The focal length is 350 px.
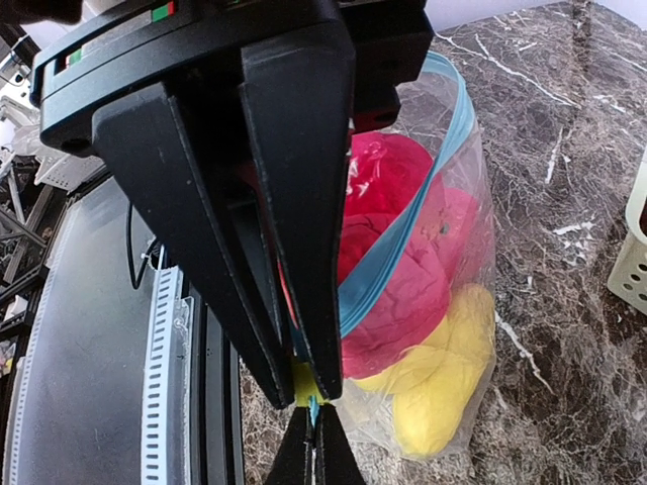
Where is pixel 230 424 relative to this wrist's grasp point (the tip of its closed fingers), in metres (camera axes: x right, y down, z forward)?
(-0.072, 0.106, 0.174)

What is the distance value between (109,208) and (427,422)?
643 millimetres

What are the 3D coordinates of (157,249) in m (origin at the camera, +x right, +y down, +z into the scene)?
(-0.215, 0.008, 0.444)

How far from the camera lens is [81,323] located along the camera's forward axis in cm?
43.6

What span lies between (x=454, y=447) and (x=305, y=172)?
223 millimetres

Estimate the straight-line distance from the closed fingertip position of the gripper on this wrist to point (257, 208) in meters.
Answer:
0.065

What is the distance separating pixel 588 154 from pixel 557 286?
0.505 feet

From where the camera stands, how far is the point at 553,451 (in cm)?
16.2

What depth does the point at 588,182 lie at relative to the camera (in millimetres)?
247

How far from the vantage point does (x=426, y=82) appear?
1.356ft

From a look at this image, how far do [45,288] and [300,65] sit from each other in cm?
75.0

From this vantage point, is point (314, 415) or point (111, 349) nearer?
point (314, 415)

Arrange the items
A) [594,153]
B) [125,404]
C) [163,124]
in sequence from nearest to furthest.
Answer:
[163,124] < [594,153] < [125,404]

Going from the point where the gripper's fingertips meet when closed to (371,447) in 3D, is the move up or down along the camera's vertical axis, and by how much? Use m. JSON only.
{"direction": "down", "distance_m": 0.094}

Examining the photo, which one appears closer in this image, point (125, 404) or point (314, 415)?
point (314, 415)

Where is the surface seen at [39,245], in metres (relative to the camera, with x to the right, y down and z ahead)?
(-2.677, 0.017, 2.660)

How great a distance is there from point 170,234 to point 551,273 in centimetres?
27.0

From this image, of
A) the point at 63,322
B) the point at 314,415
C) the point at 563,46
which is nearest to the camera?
the point at 314,415

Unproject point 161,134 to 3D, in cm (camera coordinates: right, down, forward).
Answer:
(-2.7, -1.9, 5.6)

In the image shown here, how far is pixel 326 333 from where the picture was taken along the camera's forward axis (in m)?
0.072

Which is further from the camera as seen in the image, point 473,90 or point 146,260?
point 146,260

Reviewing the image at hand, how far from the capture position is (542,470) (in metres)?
0.158

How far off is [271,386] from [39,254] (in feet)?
12.403

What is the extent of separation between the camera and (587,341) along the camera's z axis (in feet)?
0.618

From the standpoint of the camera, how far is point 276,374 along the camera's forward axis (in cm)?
7.6

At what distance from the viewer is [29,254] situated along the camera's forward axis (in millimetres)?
2622

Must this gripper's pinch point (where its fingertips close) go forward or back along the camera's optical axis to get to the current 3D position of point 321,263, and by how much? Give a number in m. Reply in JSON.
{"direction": "back", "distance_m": 0.027}
